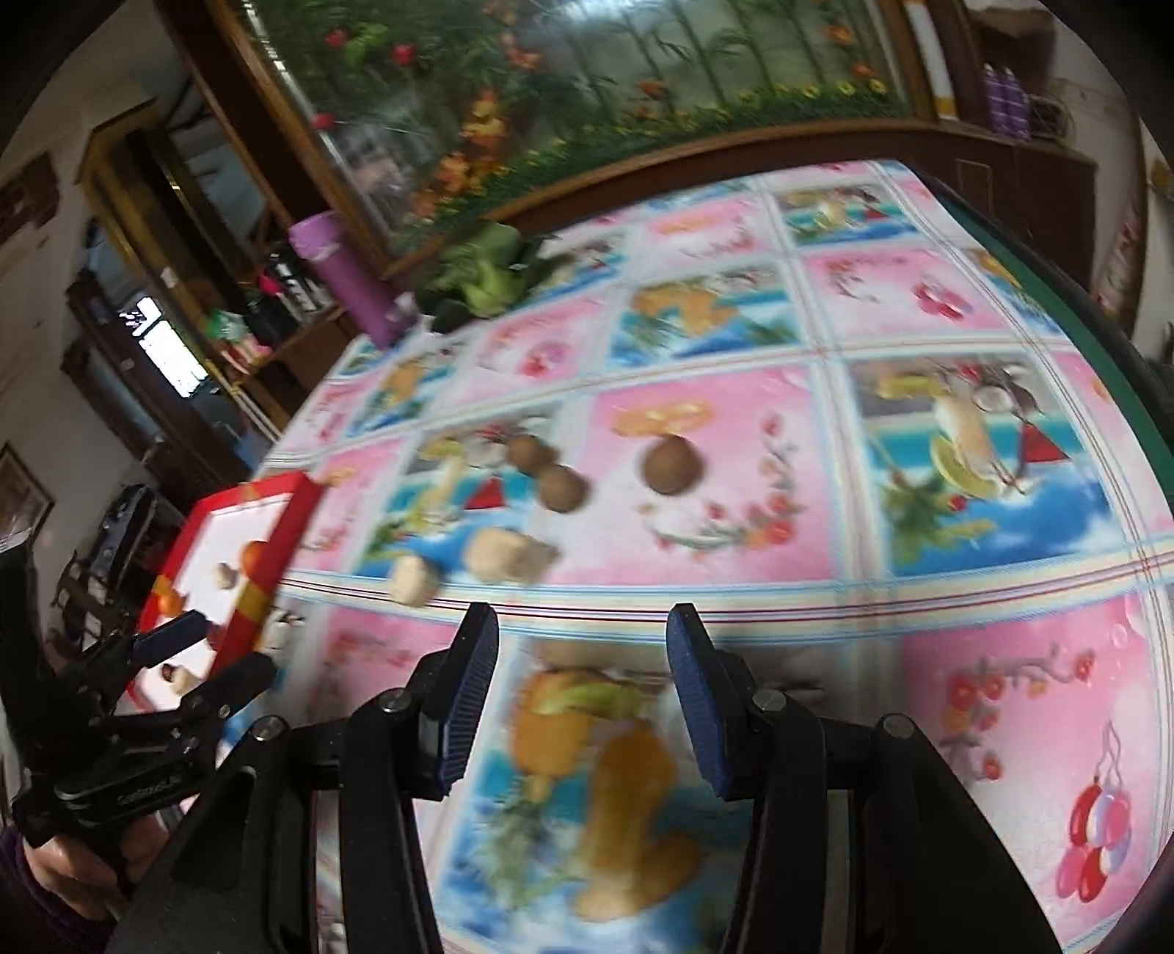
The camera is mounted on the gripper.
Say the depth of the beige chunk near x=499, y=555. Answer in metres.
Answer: 0.193 metres.
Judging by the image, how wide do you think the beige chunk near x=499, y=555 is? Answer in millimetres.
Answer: 24 millimetres.
